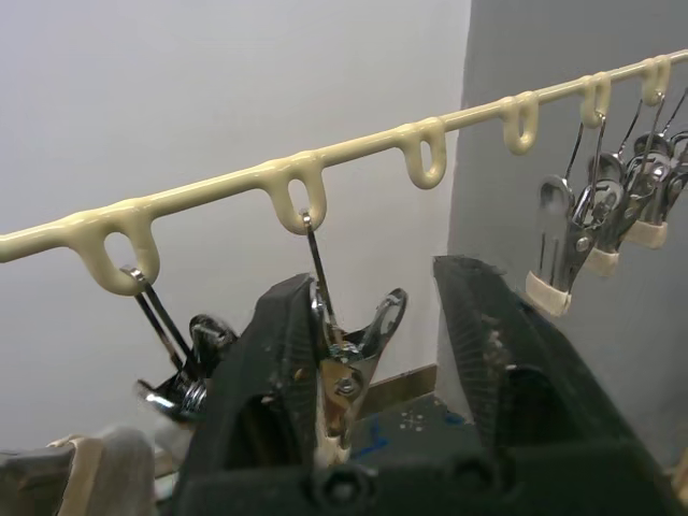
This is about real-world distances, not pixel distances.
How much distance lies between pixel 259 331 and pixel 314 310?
1.8 cm

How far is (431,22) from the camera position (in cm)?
77.9

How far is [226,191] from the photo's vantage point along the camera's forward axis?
5.20 inches

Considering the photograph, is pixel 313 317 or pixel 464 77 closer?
pixel 313 317

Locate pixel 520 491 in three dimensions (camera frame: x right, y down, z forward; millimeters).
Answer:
(21, 29, 51)

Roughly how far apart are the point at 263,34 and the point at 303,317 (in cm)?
71.1

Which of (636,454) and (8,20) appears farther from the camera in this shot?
(8,20)

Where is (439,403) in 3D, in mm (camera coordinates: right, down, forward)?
(241, 401, 1144)

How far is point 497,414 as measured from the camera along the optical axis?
0.070 m

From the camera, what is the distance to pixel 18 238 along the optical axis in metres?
0.113

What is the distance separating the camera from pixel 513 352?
7.0 centimetres

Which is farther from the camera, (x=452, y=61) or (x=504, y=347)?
(x=452, y=61)

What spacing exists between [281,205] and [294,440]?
0.088m

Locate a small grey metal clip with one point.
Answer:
(346, 343)

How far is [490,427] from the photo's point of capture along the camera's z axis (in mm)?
72

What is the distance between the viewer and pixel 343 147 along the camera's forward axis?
0.145m

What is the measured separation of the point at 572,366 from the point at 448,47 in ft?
2.835

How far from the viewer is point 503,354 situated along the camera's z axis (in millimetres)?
70
